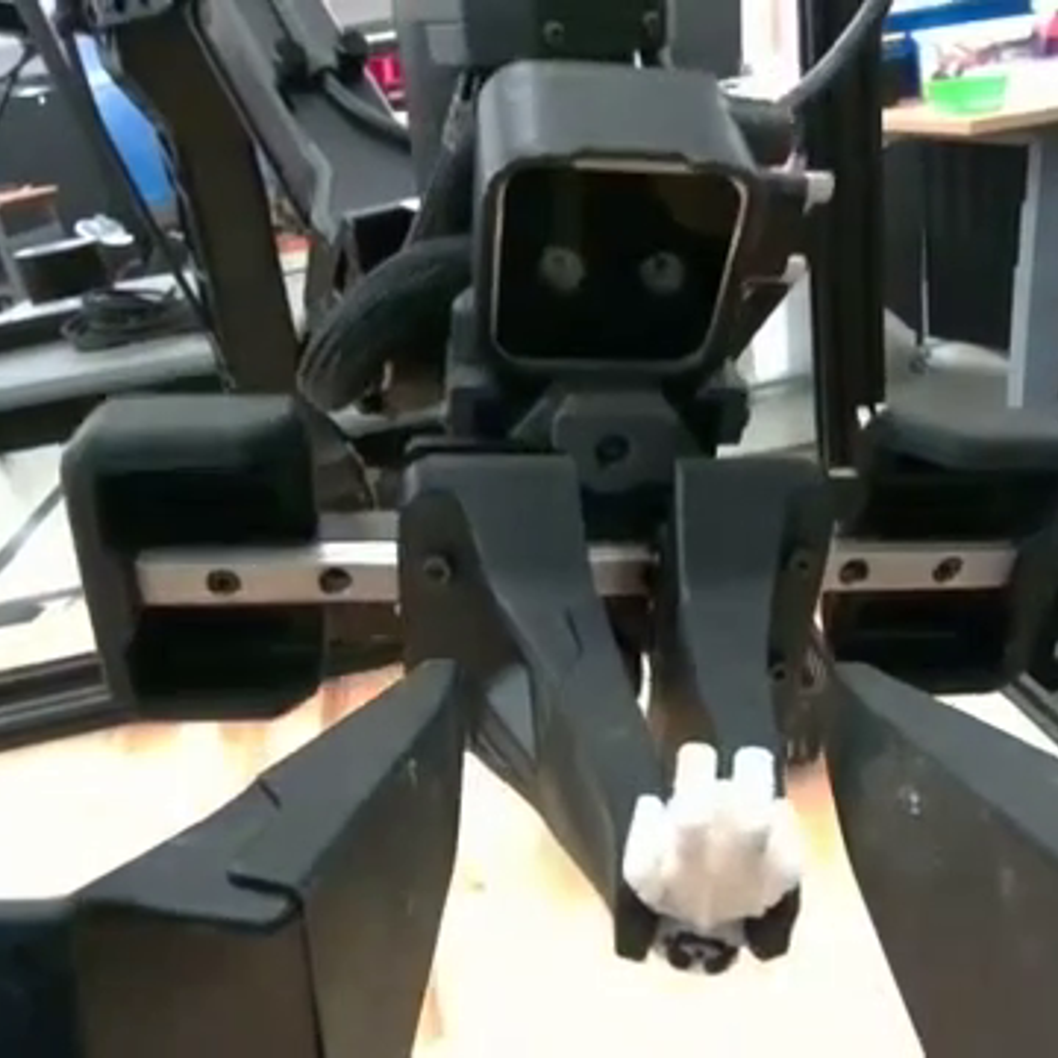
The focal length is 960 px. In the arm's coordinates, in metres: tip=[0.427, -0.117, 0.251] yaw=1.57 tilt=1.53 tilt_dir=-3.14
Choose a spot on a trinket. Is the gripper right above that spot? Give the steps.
Trinket: pixel (709, 853)
Where the gripper would land: (659, 795)
Gap right in the picture ≈ 0.005 m
Gap up in the picture ≈ -0.008 m
Picture right, in the arm's axes = (cos(yaw), sin(yaw)) = (cos(1.57), sin(1.57)) = (0.001, 1.000)
Picture up, in the arm's axes = (-sin(yaw), cos(yaw)) = (-1.000, 0.001)
Move = gap right · picture right + gap up · picture up = 0.005 · (0.001, 1.000) + (-0.008) · (-1.000, 0.001) = (0.008, 0.005) m
New position = tip + move = (0.427, -0.117) + (0.008, 0.005) = (0.435, -0.112) m
Distance to move = √(0.008² + 0.005²) = 0.009 m
Lined up (within 0.02 m)? 0.009 < 0.02, so yes
